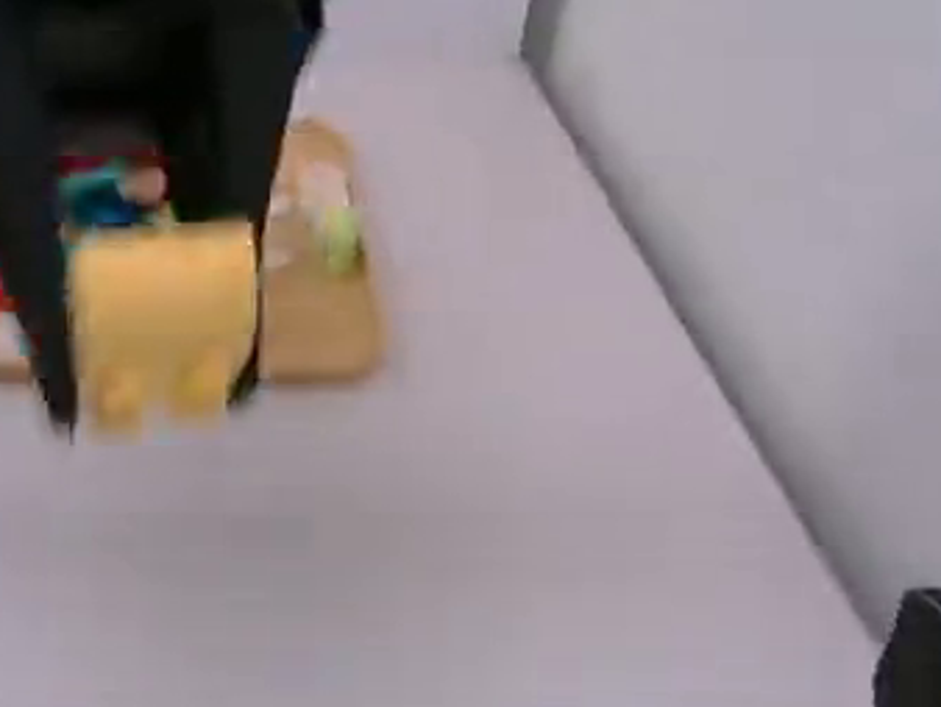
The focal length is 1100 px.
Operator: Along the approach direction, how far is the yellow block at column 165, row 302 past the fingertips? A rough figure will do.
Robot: Estimated 10 cm.
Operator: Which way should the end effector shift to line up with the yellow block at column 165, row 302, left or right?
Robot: For the yellow block at column 165, row 302, it's left.
